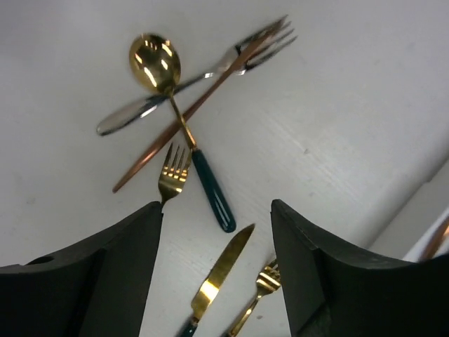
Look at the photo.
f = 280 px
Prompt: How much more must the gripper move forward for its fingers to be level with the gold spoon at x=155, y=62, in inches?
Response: 4.9

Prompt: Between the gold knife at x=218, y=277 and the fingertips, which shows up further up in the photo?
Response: the fingertips

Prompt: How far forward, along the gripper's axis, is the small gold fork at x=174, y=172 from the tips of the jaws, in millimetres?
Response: 82

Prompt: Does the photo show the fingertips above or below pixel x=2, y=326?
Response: above

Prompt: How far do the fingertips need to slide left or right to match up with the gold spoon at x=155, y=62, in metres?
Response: left: 0.050

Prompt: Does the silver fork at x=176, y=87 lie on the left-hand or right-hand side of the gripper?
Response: left

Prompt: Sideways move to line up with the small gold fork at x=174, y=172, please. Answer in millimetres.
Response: left: 42

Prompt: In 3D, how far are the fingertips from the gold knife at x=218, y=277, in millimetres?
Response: 148

